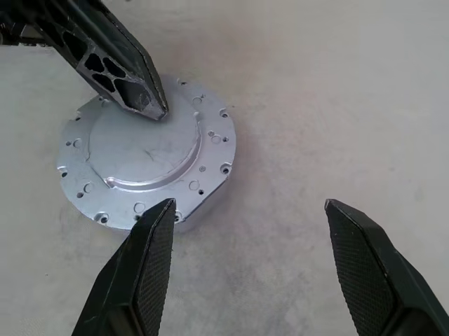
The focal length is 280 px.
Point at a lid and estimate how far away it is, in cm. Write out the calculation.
Pixel: (140, 150)
Edge pixels: (58, 156), (235, 149)
Apparent size = √((235 − 58)² + (156 − 149)²) = 177 px
Actual size ≈ 9.0 cm
Depth = focal length × actual size / apparent size = 280 × 9.0 / 177 = 14.2 cm
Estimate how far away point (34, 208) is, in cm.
17.1
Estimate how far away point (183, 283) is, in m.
0.157
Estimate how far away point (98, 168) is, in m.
0.132
